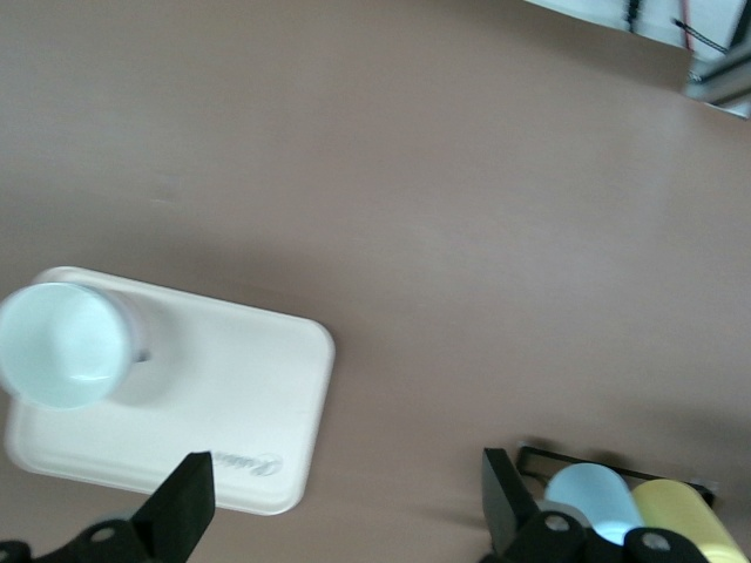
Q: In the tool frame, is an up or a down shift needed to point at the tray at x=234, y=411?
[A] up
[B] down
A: B
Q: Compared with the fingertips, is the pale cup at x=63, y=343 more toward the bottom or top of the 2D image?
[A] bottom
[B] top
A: B
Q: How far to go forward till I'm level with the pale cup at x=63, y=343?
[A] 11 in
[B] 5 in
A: A
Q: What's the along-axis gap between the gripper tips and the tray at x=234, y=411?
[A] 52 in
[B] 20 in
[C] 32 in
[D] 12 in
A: D
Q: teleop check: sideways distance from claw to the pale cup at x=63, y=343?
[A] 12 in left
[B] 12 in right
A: A
